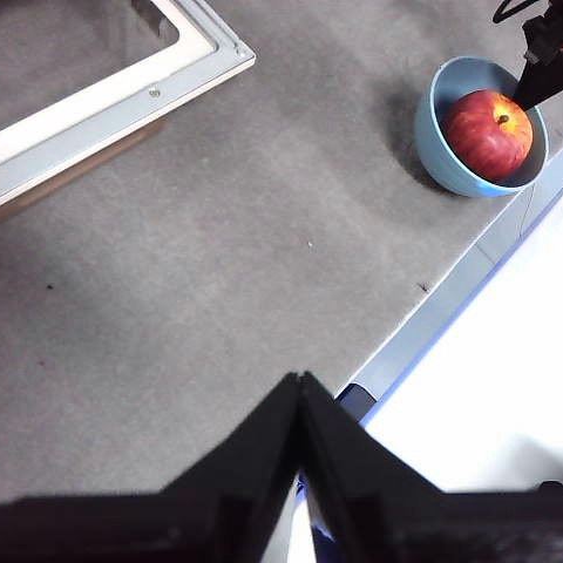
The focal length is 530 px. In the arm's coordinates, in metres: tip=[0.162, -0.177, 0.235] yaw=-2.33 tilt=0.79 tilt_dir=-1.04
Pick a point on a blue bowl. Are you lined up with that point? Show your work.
Blue bowl: pixel (466, 75)
Going straight down, the gripper lands at: (204, 461)
Offset right in the image ≈ 0.203 m
Offset up in the image ≈ 0.318 m
Image right, in the arm's axes = (cos(yaw), sin(yaw)) = (cos(-2.33), sin(-2.33)) = (-0.688, -0.725)
Image up, in the arm's axes = (-sin(yaw), cos(yaw)) = (0.725, -0.688)
Move = offset right · image right + offset up · image up = 0.203 · (-0.688, -0.725) + 0.318 · (0.725, -0.688) = (0.091, -0.366) m
New position = tip + move = (0.162, -0.177) + (0.091, -0.366) = (0.253, -0.543) m
Distance to move = √(0.091² + (-0.366)²) = 0.377 m
Lined up (within 0.02 m)? 0.377 ≥ 0.02, so no
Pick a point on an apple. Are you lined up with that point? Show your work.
Apple: pixel (486, 129)
Going straight down, the gripper lands at: (204, 461)
Offset right in the image ≈ 0.200 m
Offset up in the image ≈ 0.246 m
Image right, in the arm's axes = (cos(yaw), sin(yaw)) = (cos(-2.33), sin(-2.33)) = (-0.688, -0.725)
Image up, in the arm's axes = (-sin(yaw), cos(yaw)) = (0.725, -0.688)
Move = offset right · image right + offset up · image up = 0.200 · (-0.688, -0.725) + 0.246 · (0.725, -0.688) = (0.041, -0.314) m
New position = tip + move = (0.162, -0.177) + (0.041, -0.314) = (0.203, -0.491) m
Distance to move = √(0.041² + (-0.314)²) = 0.317 m
Lined up (within 0.02 m)? 0.317 ≥ 0.02, so no
